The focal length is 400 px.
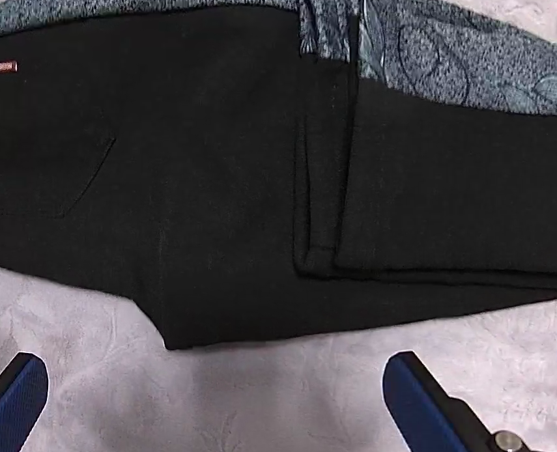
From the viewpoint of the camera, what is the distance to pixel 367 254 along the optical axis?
174mm

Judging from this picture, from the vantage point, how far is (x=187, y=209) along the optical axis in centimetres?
20.8

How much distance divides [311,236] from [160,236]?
0.270 ft

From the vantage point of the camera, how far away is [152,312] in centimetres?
20.6

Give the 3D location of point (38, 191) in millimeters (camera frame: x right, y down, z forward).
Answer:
(-144, -22, 209)

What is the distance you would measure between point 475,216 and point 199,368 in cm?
16.2

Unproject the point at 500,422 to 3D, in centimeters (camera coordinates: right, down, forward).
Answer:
(14.1, 11.6, 19.6)

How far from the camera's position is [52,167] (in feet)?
0.687

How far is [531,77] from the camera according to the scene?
0.189m

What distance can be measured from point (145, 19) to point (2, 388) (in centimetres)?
20.7

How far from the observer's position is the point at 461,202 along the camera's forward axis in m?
0.178

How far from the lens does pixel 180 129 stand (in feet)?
0.691

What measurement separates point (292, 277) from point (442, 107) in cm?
11.4

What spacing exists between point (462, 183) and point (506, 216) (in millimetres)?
30

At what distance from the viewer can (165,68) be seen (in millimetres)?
210

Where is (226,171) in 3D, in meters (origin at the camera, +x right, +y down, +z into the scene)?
(-0.027, -0.029, 0.209)

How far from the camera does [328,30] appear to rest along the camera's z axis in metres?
0.182

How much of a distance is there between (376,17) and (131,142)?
0.487ft
